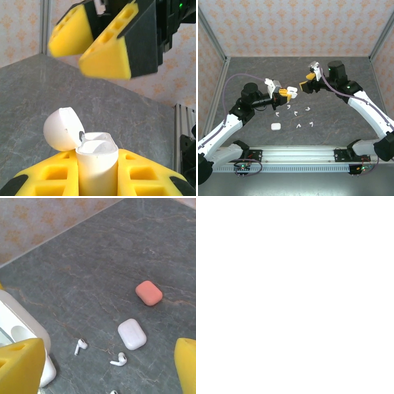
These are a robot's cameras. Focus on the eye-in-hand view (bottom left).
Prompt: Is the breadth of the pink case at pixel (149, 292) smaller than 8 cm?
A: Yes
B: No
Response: A

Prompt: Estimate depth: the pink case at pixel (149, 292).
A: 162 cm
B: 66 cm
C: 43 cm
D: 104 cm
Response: C

